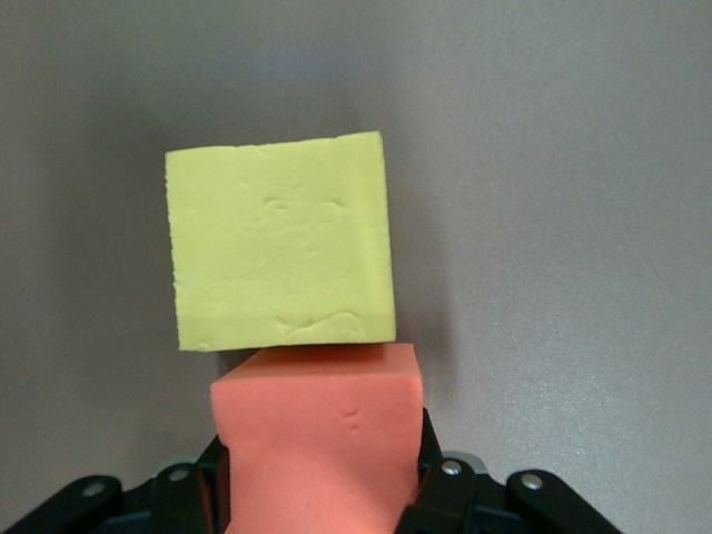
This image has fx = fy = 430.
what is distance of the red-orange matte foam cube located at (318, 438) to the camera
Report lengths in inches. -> 4.9 in
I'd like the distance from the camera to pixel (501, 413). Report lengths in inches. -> 6.8 in
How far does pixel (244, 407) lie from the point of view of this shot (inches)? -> 4.9 in
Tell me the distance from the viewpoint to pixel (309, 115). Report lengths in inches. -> 7.2 in
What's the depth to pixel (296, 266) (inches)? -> 4.8 in
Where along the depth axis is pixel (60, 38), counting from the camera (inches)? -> 7.8 in
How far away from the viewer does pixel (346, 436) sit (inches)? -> 4.8 in
